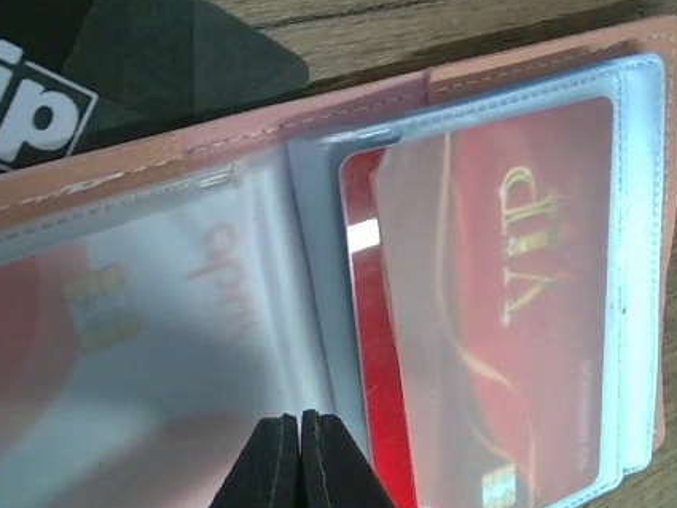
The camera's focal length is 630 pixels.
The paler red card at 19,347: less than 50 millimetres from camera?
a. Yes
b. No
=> b
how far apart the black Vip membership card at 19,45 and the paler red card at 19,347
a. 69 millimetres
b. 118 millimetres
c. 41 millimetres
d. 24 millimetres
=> c
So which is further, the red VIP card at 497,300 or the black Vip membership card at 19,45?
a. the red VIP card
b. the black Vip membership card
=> a
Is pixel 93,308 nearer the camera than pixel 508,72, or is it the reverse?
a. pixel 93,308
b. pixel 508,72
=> a
